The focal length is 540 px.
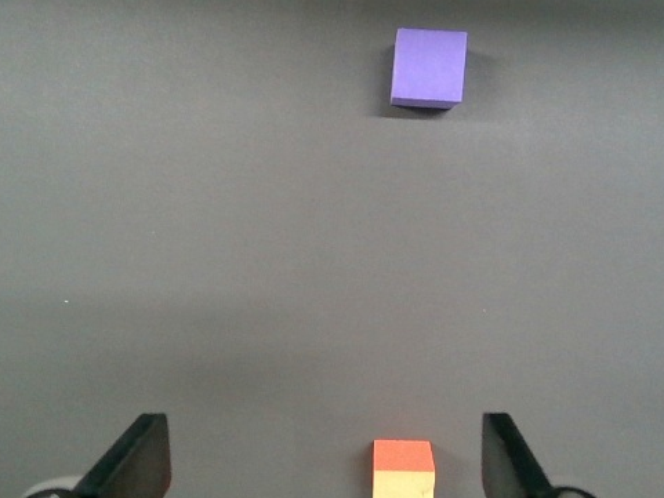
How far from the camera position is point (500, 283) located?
545 millimetres

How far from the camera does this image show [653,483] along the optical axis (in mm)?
562

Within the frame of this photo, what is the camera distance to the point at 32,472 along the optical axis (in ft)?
2.029

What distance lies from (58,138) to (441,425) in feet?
1.654

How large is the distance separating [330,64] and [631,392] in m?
0.462

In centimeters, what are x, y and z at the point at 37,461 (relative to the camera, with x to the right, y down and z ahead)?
(-33.4, 24.2, 61.6)

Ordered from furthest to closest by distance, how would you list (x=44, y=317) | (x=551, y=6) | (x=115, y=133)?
1. (x=44, y=317)
2. (x=115, y=133)
3. (x=551, y=6)

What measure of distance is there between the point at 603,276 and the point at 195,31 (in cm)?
48.2

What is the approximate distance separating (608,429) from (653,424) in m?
0.048

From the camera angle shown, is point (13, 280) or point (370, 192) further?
point (13, 280)

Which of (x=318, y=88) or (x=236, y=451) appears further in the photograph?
(x=236, y=451)

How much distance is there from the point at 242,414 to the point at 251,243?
0.622ft

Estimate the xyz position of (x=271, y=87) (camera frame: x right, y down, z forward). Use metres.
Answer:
(-0.060, -0.162, 0.535)

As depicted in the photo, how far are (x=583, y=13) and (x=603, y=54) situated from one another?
0.045 meters

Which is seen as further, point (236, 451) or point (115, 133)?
point (236, 451)

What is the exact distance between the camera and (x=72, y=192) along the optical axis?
56.7 cm

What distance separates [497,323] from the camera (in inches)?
21.69

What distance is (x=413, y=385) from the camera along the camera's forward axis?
56.8cm

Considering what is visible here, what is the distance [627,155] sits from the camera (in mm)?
517

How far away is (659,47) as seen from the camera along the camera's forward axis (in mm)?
500

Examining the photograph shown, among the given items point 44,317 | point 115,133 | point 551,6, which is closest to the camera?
point 551,6

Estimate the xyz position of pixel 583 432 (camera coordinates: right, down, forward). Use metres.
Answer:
(0.269, 0.196, 0.560)

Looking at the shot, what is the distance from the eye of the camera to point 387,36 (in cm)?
51.9
